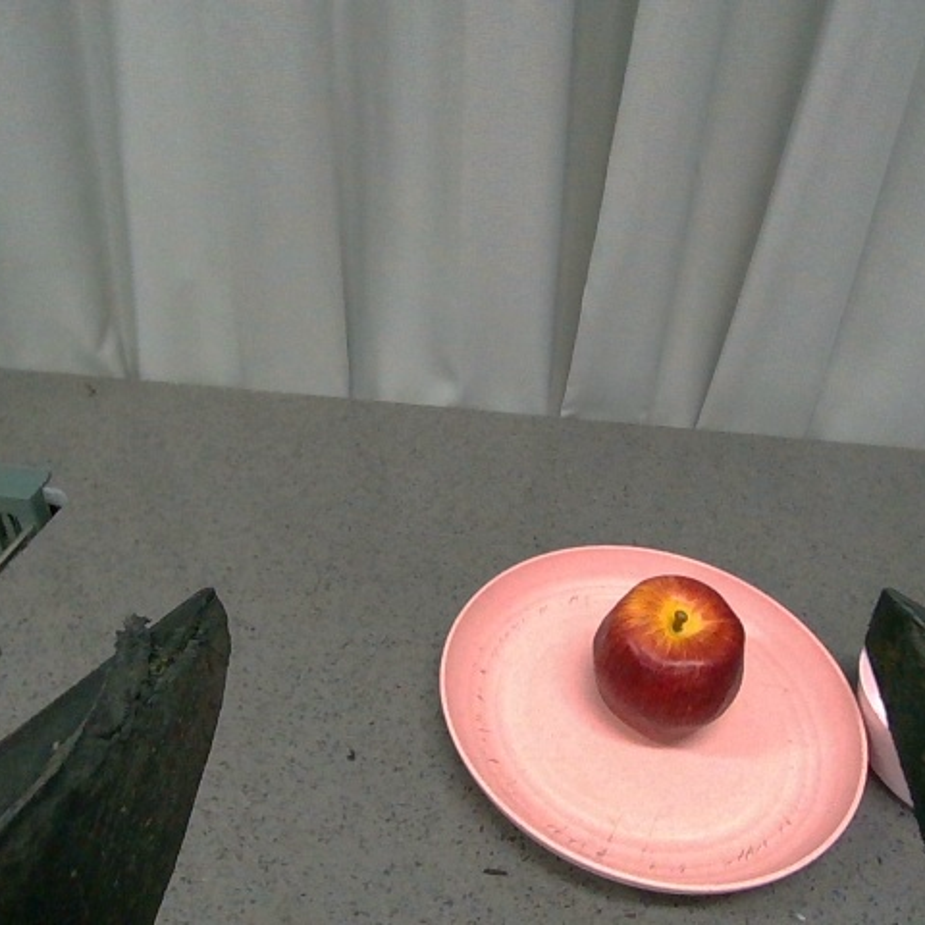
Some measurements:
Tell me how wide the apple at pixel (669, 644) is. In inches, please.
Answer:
3.2 in
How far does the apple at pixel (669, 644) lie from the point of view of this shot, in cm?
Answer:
38.6 cm
